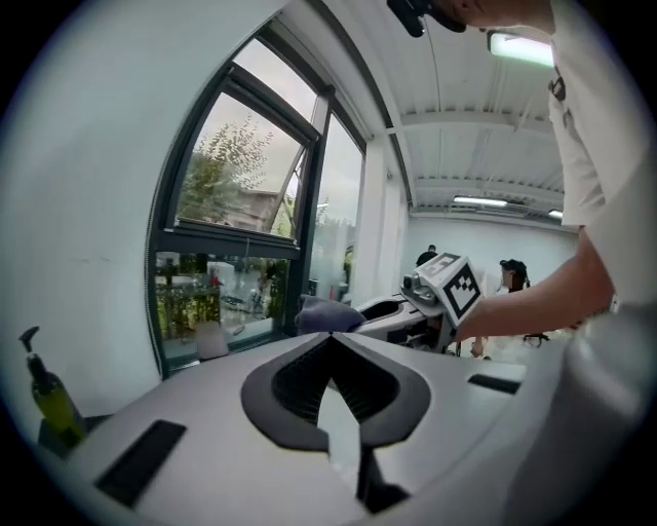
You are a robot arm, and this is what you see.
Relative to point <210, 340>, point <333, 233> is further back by 4.6 feet.
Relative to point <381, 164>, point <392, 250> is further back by 2.9 feet.
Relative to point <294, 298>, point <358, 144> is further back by 2.1 feet.
